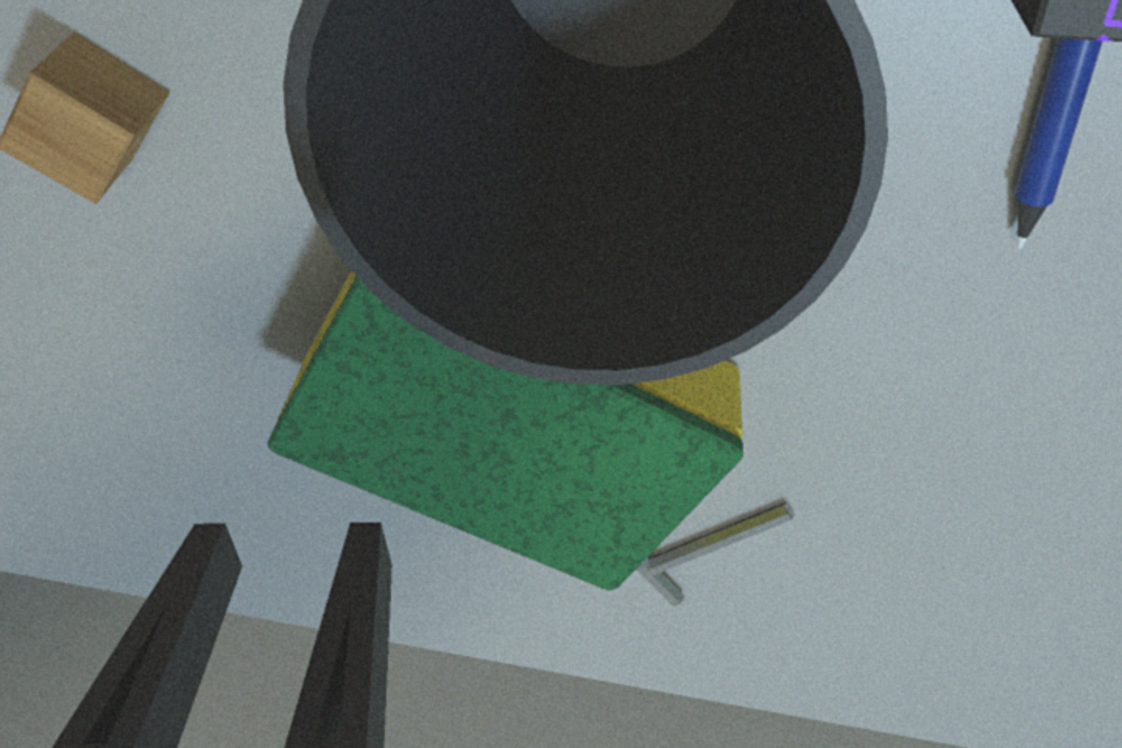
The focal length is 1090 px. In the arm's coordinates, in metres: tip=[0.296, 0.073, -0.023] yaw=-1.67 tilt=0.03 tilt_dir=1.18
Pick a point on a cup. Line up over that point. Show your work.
Cup: at (589, 170)
Going straight down, the gripper lands at: (418, 213)
Gap right in the picture ~ 0.025 m
Gap up in the picture ~ -0.011 m, after correcting for the viewing angle (in raw pixels, the point is above the landing spot)
Picture right, in the arm's axes = (cos(yaw), sin(yaw)) = (cos(-1.67), sin(-1.67)) = (-0.099, -0.995)
Picture up, in the arm's axes = (-sin(yaw), cos(yaw)) = (0.995, -0.099)
Move = gap right * picture right + gap up * picture up = 0.025 * (-0.099, -0.995) + (-0.011) * (0.995, -0.099) = (-0.013, -0.024) m
Goal = tip + move = (0.296, 0.073) + (-0.013, -0.024) = (0.283, 0.049) m
Distance to move = sqrt((-0.013)**2 + (-0.024)**2) = 0.027 m
Lined up before moving (within 0.02 m)? 0.027 >= 0.02, so no
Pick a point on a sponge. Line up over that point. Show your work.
Sponge: at (508, 441)
Going straight down, the gripper lands at: (418, 213)
Gap right in the picture ~ 0.001 m
Gap up in the picture ~ -0.090 m
Picture right, in the arm's axes = (cos(yaw), sin(yaw)) = (cos(-1.67), sin(-1.67)) = (-0.099, -0.995)
Picture up, in the arm's axes = (-sin(yaw), cos(yaw)) = (0.995, -0.099)
Move = gap right * picture right + gap up * picture up = 0.001 * (-0.099, -0.995) + (-0.090) * (0.995, -0.099) = (-0.090, 0.008) m
Goal = tip + move = (0.296, 0.073) + (-0.090, 0.008) = (0.206, 0.081) m
Distance to move = sqrt((-0.090)**2 + 0.008**2) = 0.090 m
Lined up before moving (within 0.02 m)? 0.090 >= 0.02, so no
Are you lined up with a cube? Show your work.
Cube: at (81, 117)
Going straight down, the gripper lands at: (418, 213)
Gap right in the picture ~ -0.082 m
Gap up in the picture ~ -0.010 m, after correcting for the viewing angle (in raw pixels, the point is above the landing spot)
Picture right, in the arm's axes = (cos(yaw), sin(yaw)) = (cos(-1.67), sin(-1.67)) = (-0.099, -0.995)
Picture up, in the arm's axes = (-sin(yaw), cos(yaw)) = (0.995, -0.099)
Move = gap right * picture right + gap up * picture up = -0.082 * (-0.099, -0.995) + (-0.010) * (0.995, -0.099) = (-0.002, 0.083) m
Goal = tip + move = (0.296, 0.073) + (-0.002, 0.083) = (0.294, 0.156) m
Distance to move = sqrt((-0.002)**2 + 0.083**2) = 0.083 m
Lined up (within 0.02 m)? 0.083 >= 0.02, so no
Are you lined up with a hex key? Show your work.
Hex key: at (708, 546)
Going straight down, the gripper lands at: (418, 213)
Gap right in the picture ~ 0.051 m
Gap up in the picture ~ -0.161 m
Picture right, in the arm's axes = (cos(yaw), sin(yaw)) = (cos(-1.67), sin(-1.67)) = (-0.099, -0.995)
Picture up, in the arm's axes = (-sin(yaw), cos(yaw)) = (0.995, -0.099)
Move = gap right * picture right + gap up * picture up = 0.051 * (-0.099, -0.995) + (-0.161) * (0.995, -0.099) = (-0.165, -0.035) m
Goal = tip + move = (0.296, 0.073) + (-0.165, -0.035) = (0.131, 0.038) m
Distance to move = sqrt((-0.165)**2 + (-0.035)**2) = 0.169 m
Lined up (within 0.02 m)? 0.169 >= 0.02, so no
